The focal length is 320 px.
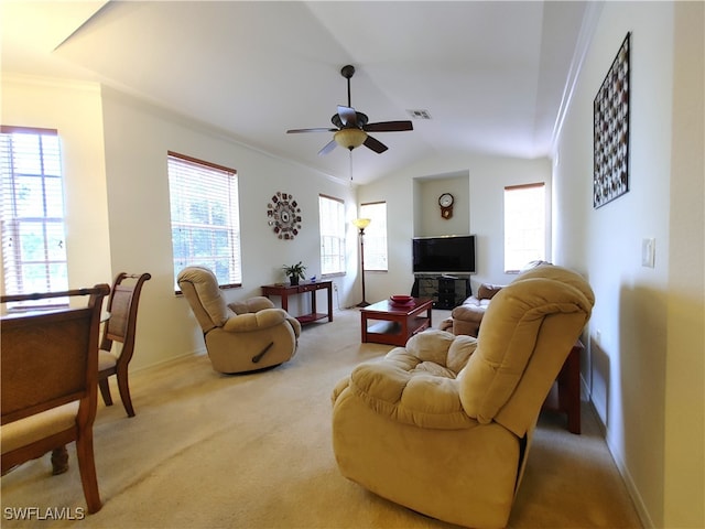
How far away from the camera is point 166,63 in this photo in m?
2.70

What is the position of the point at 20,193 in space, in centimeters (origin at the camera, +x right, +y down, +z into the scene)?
(-283, -61, 272)

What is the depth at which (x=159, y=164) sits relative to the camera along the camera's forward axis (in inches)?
130

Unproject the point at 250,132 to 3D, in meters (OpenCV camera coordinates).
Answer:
(-1.29, -1.66, 4.02)

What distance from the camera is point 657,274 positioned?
124cm

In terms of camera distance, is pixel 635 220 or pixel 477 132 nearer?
pixel 635 220

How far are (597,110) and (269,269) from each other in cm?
399

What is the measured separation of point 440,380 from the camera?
1.34 metres

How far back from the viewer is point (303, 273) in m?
5.24

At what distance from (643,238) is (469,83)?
2.49 meters

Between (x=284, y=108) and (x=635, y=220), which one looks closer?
(x=635, y=220)

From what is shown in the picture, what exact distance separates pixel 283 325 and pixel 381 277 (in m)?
3.96

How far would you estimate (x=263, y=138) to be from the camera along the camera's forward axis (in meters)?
4.22

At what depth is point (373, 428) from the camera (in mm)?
1358

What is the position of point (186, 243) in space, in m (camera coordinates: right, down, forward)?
(-1.89, -0.24, 3.63)

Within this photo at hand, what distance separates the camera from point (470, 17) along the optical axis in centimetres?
228

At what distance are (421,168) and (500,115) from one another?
2.57 meters

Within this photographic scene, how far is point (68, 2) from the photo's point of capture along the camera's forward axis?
2.04 m

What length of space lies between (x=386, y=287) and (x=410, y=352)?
15.7 ft

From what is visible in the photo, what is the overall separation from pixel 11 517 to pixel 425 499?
1.79m

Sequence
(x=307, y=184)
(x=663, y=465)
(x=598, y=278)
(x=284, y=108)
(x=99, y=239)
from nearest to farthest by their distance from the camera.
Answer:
(x=663, y=465)
(x=598, y=278)
(x=99, y=239)
(x=284, y=108)
(x=307, y=184)

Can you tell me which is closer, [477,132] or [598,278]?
[598,278]

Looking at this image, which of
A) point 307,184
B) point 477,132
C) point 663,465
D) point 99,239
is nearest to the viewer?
point 663,465
